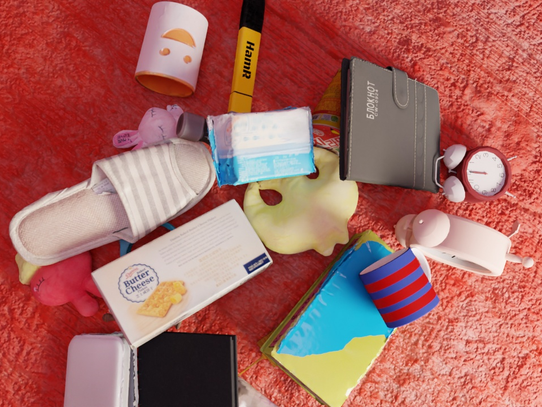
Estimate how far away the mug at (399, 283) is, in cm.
67.0
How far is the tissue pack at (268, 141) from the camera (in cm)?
67.5
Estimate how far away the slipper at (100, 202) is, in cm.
67.6
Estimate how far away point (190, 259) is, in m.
0.655
